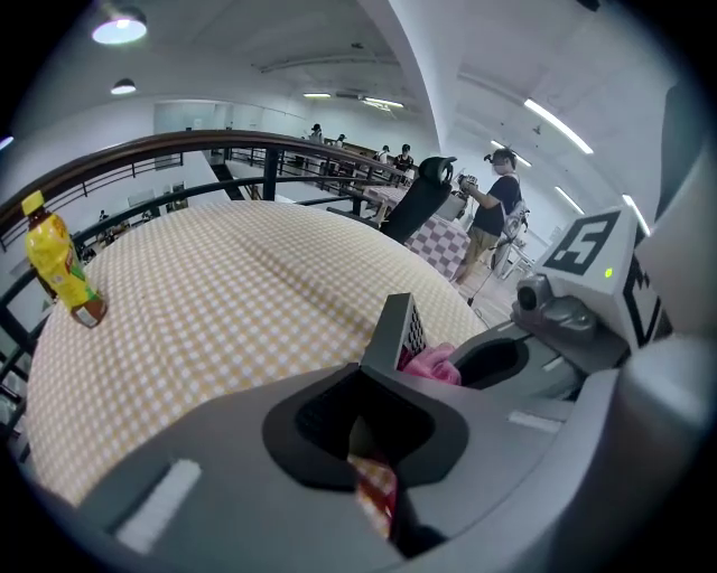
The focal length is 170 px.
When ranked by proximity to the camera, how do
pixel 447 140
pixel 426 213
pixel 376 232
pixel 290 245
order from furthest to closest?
pixel 447 140
pixel 426 213
pixel 376 232
pixel 290 245

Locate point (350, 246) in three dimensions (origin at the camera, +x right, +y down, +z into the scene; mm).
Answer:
(-24, -104, 478)

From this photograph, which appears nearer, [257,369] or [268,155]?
[257,369]

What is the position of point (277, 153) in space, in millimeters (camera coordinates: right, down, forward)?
(-430, -686, 712)

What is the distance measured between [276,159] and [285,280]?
827mm

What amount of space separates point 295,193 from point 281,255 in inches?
179.65

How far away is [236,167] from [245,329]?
712.8 centimetres

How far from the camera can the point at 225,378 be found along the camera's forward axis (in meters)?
0.161

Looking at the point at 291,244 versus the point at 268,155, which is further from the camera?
the point at 268,155

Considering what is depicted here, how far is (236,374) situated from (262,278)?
6.97 inches

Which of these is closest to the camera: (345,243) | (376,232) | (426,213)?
(345,243)

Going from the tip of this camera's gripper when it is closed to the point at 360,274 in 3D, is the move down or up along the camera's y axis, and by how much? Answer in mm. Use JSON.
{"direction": "up", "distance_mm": 73}

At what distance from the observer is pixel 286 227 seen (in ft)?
1.473

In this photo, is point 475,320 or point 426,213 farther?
point 426,213

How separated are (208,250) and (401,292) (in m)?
0.457

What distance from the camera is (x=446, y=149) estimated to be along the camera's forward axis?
15.444 ft

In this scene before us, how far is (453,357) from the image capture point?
12.8cm

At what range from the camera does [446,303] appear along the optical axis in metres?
0.432

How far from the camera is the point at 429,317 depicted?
0.366 metres

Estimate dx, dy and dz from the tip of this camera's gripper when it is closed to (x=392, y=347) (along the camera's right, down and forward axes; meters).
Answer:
(0.020, 0.000, 0.023)

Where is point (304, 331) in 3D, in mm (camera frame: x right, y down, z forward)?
(-83, 75, 244)

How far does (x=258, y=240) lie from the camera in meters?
0.371

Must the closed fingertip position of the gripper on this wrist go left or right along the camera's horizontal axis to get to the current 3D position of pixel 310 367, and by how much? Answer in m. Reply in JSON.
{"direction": "left", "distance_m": 0.072}

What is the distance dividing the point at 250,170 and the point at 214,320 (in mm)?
6378

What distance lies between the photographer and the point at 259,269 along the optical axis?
30.5cm

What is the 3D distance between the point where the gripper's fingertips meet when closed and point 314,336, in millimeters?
156

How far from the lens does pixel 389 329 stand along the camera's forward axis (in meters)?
0.145
